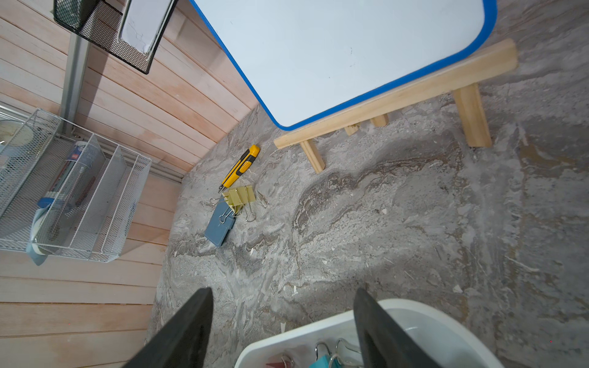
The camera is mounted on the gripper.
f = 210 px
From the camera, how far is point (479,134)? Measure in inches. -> I'd estimate 7.3 in.
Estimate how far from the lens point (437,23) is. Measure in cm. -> Maybe 14.5 cm.
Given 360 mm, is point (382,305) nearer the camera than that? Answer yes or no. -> yes
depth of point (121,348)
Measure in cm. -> Approximately 63.0 cm.
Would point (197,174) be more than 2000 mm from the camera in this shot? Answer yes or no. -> no
